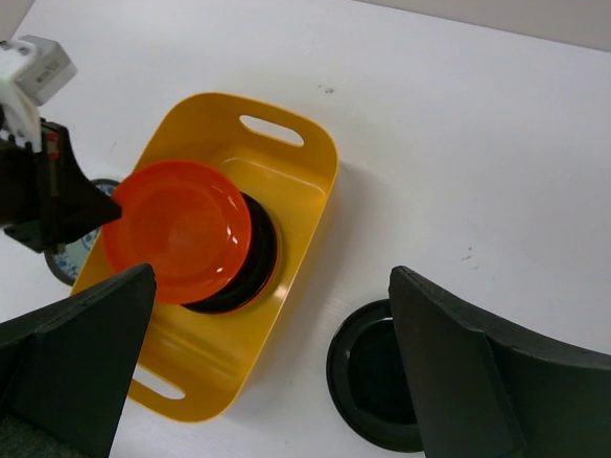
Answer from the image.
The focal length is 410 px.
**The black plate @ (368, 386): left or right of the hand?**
That's right.

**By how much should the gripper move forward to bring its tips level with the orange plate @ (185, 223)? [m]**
0.186 meters ahead.

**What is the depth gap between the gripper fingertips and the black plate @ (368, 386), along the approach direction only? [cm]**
Roughly 6.4 centimeters.

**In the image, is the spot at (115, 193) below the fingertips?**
No.

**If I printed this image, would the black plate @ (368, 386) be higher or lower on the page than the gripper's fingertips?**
In the image, the black plate @ (368, 386) appears lower than the gripper's fingertips.

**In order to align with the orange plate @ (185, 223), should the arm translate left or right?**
Left!

